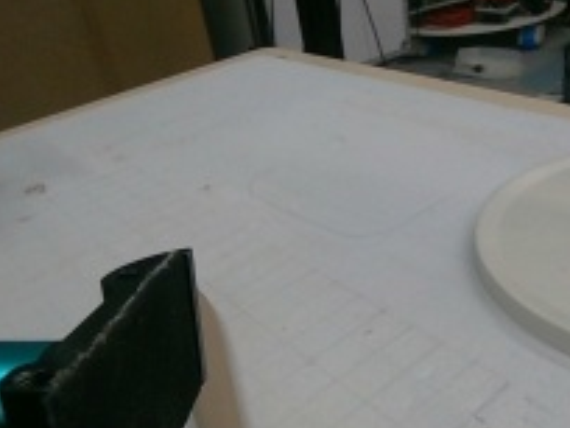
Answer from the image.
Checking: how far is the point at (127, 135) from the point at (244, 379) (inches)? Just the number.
15.6
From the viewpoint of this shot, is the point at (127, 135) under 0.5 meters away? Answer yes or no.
no
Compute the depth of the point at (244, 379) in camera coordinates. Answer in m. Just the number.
0.282
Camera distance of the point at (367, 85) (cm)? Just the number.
63.1
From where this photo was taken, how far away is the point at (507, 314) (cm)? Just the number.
27.9
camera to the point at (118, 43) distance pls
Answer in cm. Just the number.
203.1
